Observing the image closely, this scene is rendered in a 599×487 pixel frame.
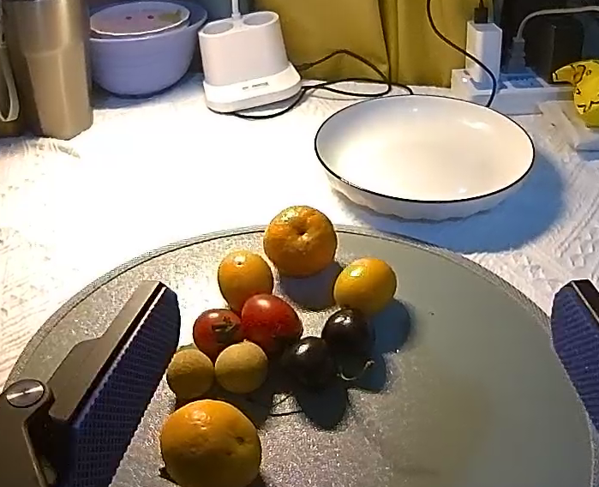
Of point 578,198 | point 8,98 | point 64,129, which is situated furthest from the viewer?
point 64,129

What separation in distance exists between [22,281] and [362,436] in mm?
248

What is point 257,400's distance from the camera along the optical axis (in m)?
0.263

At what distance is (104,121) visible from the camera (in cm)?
52.2

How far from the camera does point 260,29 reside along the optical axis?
52.4 cm

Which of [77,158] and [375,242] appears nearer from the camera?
[375,242]

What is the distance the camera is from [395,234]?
364 mm

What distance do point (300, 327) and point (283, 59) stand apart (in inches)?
14.71

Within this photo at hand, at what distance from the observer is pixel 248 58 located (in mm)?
540

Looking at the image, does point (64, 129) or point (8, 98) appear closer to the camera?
point (8, 98)

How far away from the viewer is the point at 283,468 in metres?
0.231

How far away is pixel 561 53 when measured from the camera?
0.463 m

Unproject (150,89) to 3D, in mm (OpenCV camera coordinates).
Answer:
(-168, -164, 552)

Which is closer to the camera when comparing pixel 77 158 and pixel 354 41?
pixel 77 158

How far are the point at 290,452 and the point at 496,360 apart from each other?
119 millimetres

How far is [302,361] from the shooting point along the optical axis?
257 millimetres

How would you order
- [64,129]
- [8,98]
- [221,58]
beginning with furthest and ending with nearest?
[221,58] → [64,129] → [8,98]

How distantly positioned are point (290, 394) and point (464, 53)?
390 millimetres

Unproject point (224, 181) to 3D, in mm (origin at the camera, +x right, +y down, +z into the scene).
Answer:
(-62, -50, 431)

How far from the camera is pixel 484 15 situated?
1.589 ft

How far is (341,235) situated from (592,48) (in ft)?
1.164

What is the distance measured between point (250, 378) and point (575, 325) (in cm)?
18.2

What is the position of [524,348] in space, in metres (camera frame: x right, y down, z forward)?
(0.121, 0.062, 0.270)
